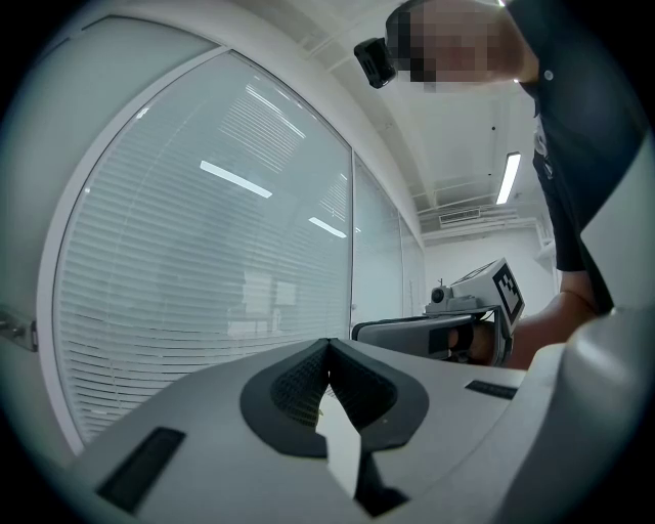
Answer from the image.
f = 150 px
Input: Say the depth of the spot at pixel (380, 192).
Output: Around 1.44 m.
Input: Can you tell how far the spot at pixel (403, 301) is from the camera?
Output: Around 1.59 m.
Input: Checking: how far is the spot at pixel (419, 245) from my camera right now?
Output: Around 2.84 m.
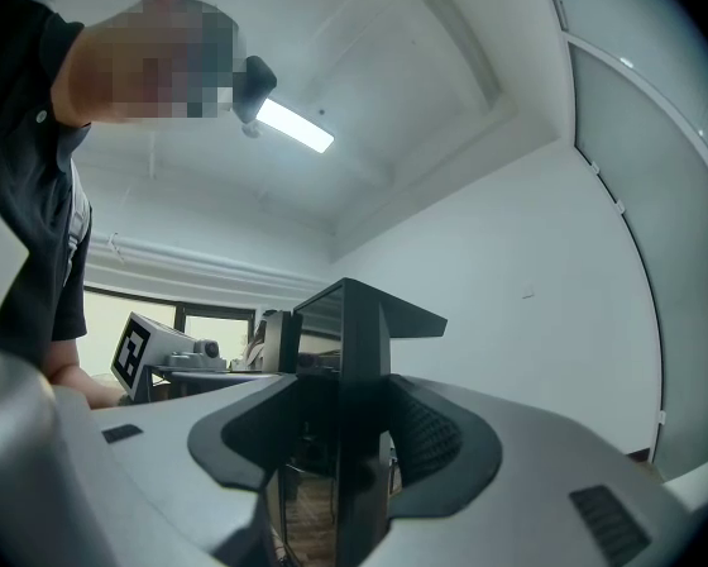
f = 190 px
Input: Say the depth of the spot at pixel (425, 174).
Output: Around 1.99 m.
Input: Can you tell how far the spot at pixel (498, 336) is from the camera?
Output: Around 1.28 m.
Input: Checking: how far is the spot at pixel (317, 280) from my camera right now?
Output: Around 2.29 m.
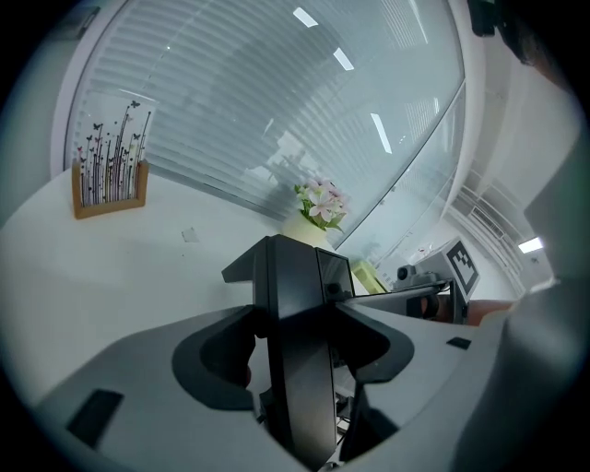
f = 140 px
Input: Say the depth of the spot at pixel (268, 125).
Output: Around 0.28 m.
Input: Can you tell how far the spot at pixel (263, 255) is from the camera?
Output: Around 0.10 m.
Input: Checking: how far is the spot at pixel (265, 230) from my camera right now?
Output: Around 0.34 m.
